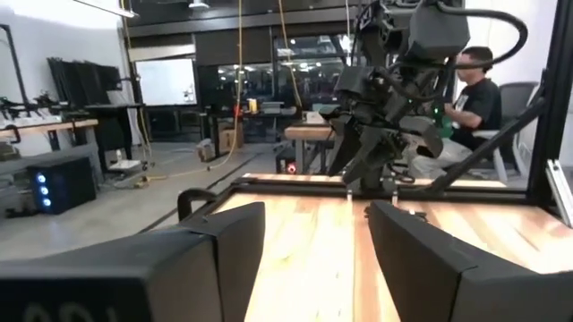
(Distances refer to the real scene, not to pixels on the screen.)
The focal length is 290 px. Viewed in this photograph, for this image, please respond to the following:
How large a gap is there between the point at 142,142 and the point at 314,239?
5.143m

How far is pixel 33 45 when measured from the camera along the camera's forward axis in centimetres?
386.4

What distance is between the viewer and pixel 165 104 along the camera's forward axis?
15.094 feet

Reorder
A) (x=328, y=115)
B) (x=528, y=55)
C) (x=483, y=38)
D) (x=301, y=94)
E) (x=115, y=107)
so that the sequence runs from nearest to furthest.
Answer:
(x=328, y=115) < (x=528, y=55) < (x=483, y=38) < (x=115, y=107) < (x=301, y=94)

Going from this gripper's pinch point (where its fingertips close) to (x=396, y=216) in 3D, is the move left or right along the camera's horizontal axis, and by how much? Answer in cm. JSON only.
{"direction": "right", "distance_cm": 2.2}

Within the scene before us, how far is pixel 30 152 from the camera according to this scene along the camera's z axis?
10.128 ft

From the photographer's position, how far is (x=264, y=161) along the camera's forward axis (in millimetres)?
4439

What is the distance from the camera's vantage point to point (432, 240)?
0.234 feet

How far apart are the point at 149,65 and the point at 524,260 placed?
507.5 cm

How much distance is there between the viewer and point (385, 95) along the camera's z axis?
14.40 inches

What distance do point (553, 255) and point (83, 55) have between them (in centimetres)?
554.8

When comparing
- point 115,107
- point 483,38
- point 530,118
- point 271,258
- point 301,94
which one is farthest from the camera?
point 301,94

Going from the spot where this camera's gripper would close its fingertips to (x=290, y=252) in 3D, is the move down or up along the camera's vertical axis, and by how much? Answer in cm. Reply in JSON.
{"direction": "down", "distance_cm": 13.3}

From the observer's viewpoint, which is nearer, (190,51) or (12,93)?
(12,93)

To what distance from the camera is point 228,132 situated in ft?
16.549

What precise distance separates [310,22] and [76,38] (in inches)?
140.07

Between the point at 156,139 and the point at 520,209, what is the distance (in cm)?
553.6

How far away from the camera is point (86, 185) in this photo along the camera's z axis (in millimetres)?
3267

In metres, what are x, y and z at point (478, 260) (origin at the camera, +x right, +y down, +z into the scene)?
(0.040, 0.021, 0.061)

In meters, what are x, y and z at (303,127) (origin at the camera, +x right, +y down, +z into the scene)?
(0.114, -0.287, 2.282)

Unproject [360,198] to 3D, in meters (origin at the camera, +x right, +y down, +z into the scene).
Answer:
(0.177, 0.085, 0.726)

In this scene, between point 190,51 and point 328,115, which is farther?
point 190,51

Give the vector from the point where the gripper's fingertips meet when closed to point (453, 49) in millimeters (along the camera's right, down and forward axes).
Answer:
(168, -144, 203)

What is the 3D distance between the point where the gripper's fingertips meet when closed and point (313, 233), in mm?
471

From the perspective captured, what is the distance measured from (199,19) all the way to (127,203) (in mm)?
3286

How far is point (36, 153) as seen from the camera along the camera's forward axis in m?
3.150
